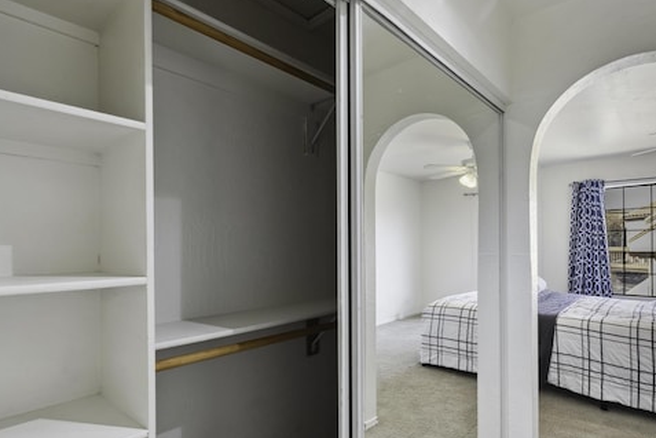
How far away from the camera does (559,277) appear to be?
546cm

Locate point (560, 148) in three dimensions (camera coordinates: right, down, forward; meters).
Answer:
(2.87, -0.86, 4.67)

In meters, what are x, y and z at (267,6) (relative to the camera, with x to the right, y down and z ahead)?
(-0.22, -0.79, 1.47)

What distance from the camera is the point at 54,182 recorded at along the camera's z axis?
962mm

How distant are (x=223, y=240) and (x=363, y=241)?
1.76 ft

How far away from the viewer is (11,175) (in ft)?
2.96

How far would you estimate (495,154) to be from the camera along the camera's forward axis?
76.9 inches

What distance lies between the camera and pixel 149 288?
2.79 feet

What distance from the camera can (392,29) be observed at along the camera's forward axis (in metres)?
1.31

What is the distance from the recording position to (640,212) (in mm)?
5079

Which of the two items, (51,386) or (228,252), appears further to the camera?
(228,252)

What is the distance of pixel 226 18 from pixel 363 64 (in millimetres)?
549

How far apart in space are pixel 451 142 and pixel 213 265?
1209 mm

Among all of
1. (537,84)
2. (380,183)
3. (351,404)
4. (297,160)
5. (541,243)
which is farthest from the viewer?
(541,243)

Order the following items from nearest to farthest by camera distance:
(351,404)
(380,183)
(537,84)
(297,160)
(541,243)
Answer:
(351,404) < (380,183) < (297,160) < (537,84) < (541,243)

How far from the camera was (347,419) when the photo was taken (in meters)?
1.07

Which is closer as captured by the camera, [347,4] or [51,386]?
[51,386]

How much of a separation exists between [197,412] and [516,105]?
2.02 m

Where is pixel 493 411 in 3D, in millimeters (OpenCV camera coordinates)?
(843, 981, 1855)

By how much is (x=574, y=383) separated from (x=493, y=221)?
209 centimetres

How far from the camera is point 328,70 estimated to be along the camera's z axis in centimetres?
127

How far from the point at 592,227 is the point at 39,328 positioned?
6.09 metres

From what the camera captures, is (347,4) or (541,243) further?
(541,243)
